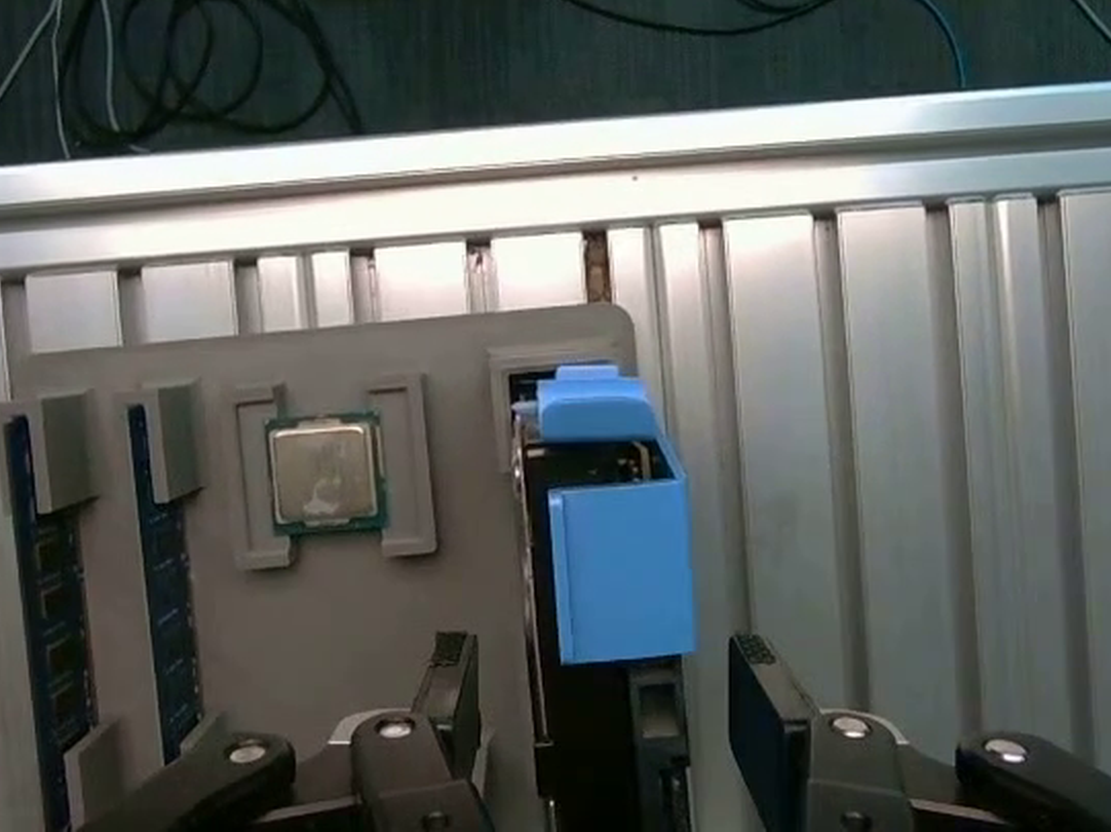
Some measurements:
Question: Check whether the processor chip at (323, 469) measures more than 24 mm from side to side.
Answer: Yes

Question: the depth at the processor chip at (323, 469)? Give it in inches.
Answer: About 10.2 in

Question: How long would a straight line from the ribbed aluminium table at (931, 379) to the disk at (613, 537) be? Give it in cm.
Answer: About 20.5 cm

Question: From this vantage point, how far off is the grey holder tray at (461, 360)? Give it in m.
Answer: About 0.273 m

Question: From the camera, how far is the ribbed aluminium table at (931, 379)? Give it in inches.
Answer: About 11.2 in

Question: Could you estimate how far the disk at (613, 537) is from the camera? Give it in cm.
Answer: About 12.1 cm

